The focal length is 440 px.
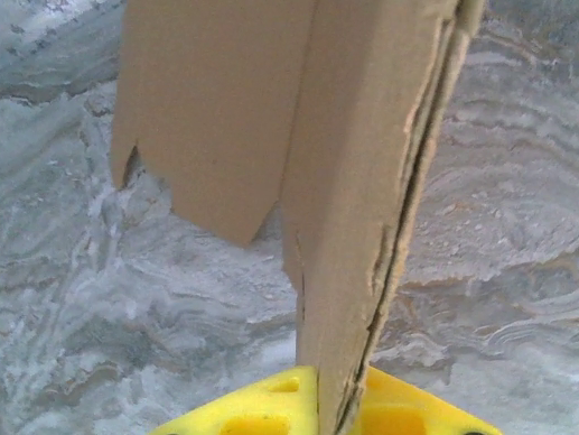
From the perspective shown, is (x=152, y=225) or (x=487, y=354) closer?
(x=487, y=354)

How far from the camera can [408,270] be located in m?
0.301

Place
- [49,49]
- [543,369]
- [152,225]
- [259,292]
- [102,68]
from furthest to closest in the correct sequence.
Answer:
[49,49] → [102,68] → [152,225] → [259,292] → [543,369]

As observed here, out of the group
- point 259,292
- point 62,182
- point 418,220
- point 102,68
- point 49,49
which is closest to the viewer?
point 418,220

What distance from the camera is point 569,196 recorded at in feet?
0.918

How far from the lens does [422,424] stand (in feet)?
0.213

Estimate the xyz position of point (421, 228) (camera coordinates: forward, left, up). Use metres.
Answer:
(0.306, -0.094, -0.008)

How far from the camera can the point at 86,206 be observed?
0.413 m

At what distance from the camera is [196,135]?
0.357 metres

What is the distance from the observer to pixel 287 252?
1.072ft

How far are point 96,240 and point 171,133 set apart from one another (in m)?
0.119

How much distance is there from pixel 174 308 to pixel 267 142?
0.492ft

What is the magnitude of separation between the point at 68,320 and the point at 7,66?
32.3 cm

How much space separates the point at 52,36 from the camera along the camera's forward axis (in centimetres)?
50.2

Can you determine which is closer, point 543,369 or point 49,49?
point 543,369

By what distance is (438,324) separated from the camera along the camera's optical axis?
0.284 meters

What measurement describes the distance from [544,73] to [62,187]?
1.404 feet

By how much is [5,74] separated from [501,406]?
58.8 cm

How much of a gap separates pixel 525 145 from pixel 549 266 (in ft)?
0.284

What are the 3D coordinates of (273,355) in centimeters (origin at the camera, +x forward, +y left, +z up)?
(31.5, 1.1, -9.9)

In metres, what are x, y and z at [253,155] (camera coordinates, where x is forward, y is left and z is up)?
(0.333, 0.026, 0.047)

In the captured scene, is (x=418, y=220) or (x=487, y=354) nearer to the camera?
(x=487, y=354)

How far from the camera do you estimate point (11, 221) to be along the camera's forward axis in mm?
439
